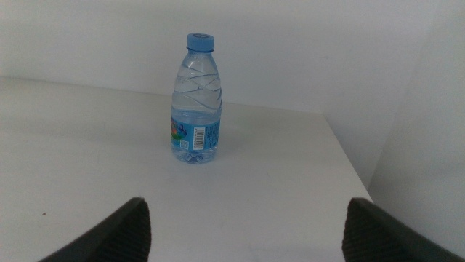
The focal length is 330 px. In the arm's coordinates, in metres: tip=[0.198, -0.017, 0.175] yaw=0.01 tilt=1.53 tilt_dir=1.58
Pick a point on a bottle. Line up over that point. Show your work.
Bottle: at (196, 104)
Where the gripper would land: below the picture
Gap right in the picture: about -0.048 m
Gap up in the picture: about 0.302 m
Picture right, in the arm's axes = (cos(yaw), sin(yaw)) = (cos(0.01), sin(0.01)) = (1.000, 0.010)
Picture up, in the arm's axes = (-sin(yaw), cos(yaw)) = (-0.010, 1.000)
Move = gap right * picture right + gap up * picture up = -0.048 * (1.000, 0.010) + 0.302 * (-0.010, 1.000) = (-0.051, 0.302) m
Goal = tip + move = (0.198, -0.017) + (-0.051, 0.302) = (0.147, 0.285) m
Distance to move = sqrt((-0.051)^2 + 0.302^2) = 0.306 m
Lined up already (within 0.02 m)? 0.306 >= 0.02, so no
